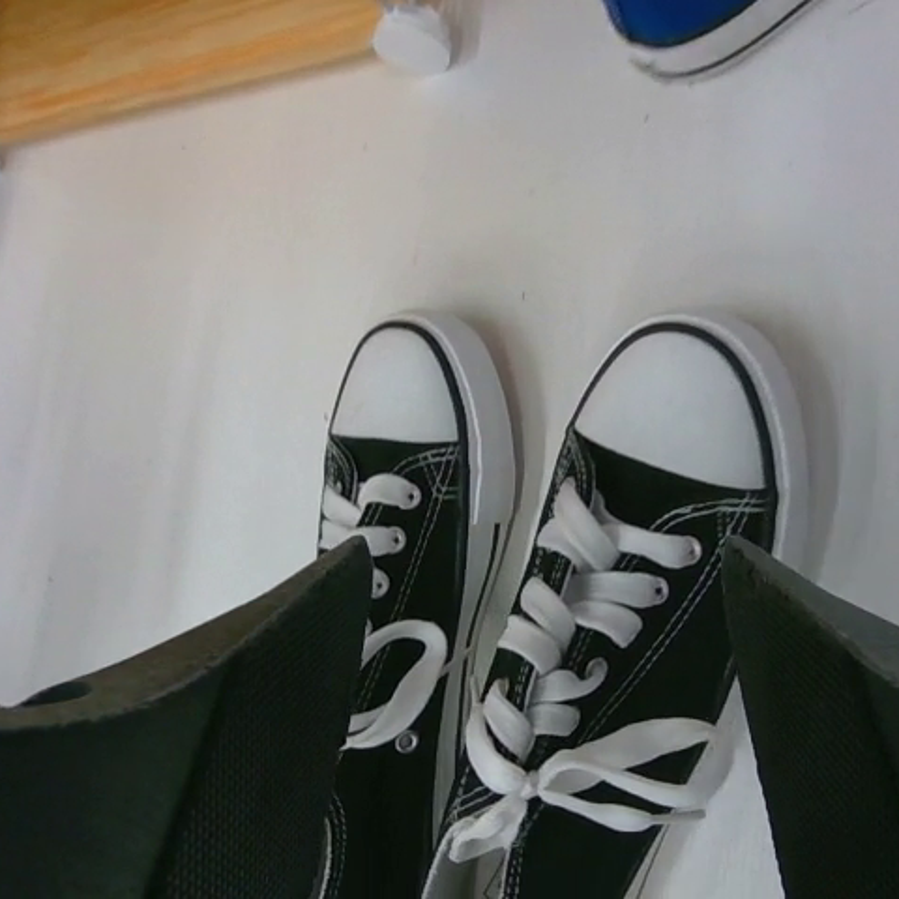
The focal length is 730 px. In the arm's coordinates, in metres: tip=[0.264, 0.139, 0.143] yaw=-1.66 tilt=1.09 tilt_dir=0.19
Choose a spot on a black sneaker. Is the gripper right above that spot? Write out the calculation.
Black sneaker: at (596, 748)
Going straight down, the gripper lands at: (677, 557)
Offset right in the image ≈ -0.019 m
Offset up in the image ≈ -0.054 m
Image right, in the arm's axes = (cos(yaw), sin(yaw)) = (cos(-1.66), sin(-1.66)) = (-0.089, -0.996)
Image up, in the arm's axes = (-sin(yaw), cos(yaw)) = (0.996, -0.089)
Move = offset right × image right + offset up × image up = -0.019 × (-0.089, -0.996) + (-0.054) × (0.996, -0.089) = (-0.052, 0.024) m
Goal = tip + move = (0.264, 0.139) + (-0.052, 0.024) = (0.212, 0.163) m
Distance to move = √((-0.052)² + 0.024²) = 0.057 m
Lined up (within 0.02 m)? 0.057 ≥ 0.02, so no
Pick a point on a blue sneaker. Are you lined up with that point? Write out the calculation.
Blue sneaker: at (682, 38)
Going straight down, the gripper lands at: (677, 557)
Offset right in the image ≈ 0.004 m
Offset up in the image ≈ 0.188 m
Image right, in the arm's axes = (cos(yaw), sin(yaw)) = (cos(-1.66), sin(-1.66)) = (-0.089, -0.996)
Image up, in the arm's axes = (-sin(yaw), cos(yaw)) = (0.996, -0.089)
Move = offset right × image right + offset up × image up = 0.004 × (-0.089, -0.996) + 0.188 × (0.996, -0.089) = (0.187, -0.021) m
Goal = tip + move = (0.264, 0.139) + (0.187, -0.021) = (0.451, 0.118) m
Distance to move = √(0.187² + (-0.021)²) = 0.188 m
Lined up (within 0.02 m)? 0.188 ≥ 0.02, so no
